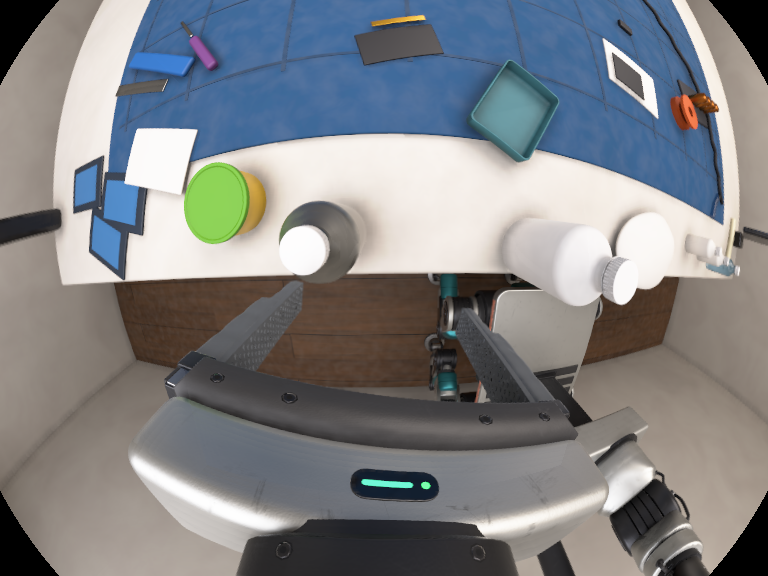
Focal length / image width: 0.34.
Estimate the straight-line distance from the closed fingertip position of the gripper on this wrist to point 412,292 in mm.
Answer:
983

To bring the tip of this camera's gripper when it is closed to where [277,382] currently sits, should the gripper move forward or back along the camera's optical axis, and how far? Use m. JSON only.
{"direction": "back", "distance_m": 0.137}

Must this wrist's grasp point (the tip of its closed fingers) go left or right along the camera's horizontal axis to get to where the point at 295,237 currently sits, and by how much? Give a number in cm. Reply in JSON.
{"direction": "left", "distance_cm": 7.2}

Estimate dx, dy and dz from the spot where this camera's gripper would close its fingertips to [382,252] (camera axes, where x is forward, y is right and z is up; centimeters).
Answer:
(18.4, 0.0, 7.0)

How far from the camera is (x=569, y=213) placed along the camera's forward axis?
0.37m

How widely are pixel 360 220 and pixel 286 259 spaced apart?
14.1 centimetres

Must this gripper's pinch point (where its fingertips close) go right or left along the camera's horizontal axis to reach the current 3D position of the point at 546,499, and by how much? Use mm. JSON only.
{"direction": "right", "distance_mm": 40}

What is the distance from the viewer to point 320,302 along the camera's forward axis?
1192 mm

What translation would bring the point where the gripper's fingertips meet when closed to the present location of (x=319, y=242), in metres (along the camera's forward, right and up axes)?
(0.001, -0.051, 0.054)

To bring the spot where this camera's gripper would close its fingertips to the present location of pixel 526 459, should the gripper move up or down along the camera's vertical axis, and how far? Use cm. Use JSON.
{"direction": "down", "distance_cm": 2.9}

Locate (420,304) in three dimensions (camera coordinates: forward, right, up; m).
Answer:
(1.199, 0.169, -0.076)

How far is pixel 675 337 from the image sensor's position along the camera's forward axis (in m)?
1.19

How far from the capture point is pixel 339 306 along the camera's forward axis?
119.8 cm

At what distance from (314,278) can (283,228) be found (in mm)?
62

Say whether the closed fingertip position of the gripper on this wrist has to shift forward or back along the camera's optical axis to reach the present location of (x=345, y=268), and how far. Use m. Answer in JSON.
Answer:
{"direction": "forward", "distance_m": 0.058}

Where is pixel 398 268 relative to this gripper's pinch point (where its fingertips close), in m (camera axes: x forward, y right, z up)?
(0.192, 0.024, 0.047)

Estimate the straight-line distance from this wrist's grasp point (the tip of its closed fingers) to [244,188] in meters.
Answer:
0.24

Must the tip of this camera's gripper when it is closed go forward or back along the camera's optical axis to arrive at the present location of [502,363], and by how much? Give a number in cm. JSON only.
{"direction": "back", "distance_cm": 8.0}

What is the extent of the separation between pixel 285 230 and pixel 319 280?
0.06 meters

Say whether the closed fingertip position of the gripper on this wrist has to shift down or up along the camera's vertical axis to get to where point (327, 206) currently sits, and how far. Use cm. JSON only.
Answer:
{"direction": "up", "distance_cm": 9.8}
